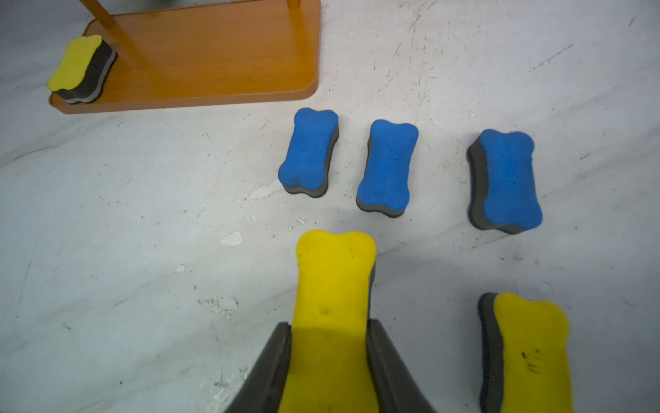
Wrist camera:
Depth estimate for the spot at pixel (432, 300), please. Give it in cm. 15.9 cm
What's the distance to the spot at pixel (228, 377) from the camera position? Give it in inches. 6.1 in
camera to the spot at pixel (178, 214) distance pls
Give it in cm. 20.1 cm
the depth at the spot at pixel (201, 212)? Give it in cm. 19.9 cm
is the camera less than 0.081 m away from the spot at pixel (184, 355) No
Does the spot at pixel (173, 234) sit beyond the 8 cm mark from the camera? Yes
